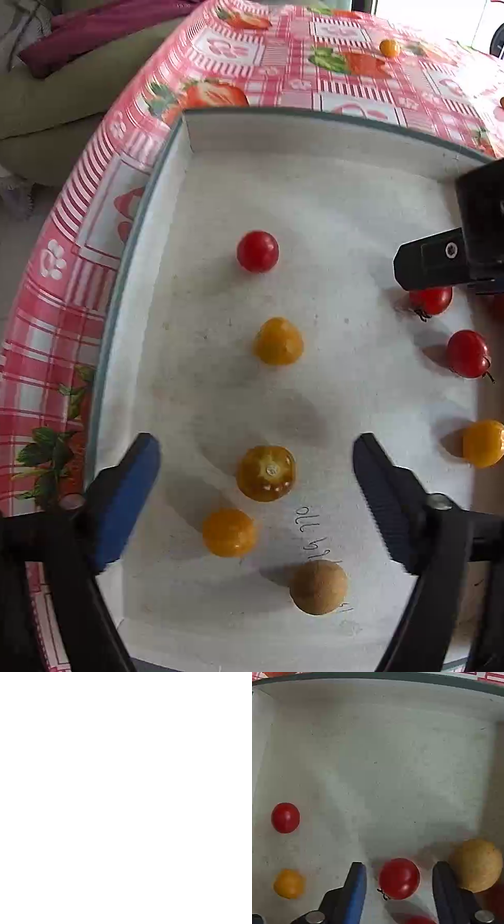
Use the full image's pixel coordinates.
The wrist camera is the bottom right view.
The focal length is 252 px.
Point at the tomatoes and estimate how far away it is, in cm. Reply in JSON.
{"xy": [399, 878], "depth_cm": 12.2}
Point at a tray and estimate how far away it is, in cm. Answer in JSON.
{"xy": [404, 757], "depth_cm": 14.4}
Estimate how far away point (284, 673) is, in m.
0.180
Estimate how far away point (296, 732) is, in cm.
17.0
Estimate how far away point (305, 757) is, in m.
0.166
